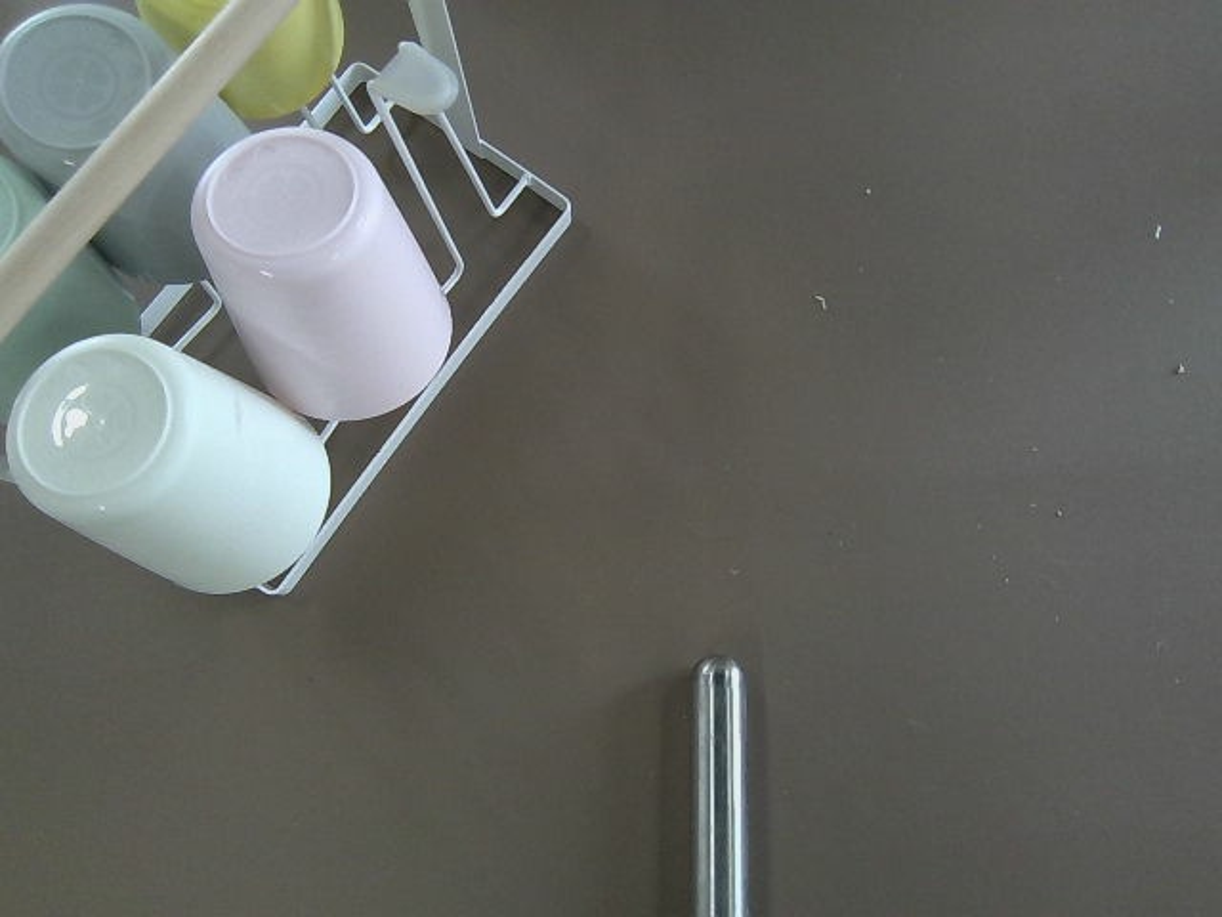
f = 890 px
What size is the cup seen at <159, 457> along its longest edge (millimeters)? Around 100 millimeters
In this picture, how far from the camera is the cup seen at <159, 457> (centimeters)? Around 25.0 centimeters
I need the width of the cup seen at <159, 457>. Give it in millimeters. Around 62 millimeters
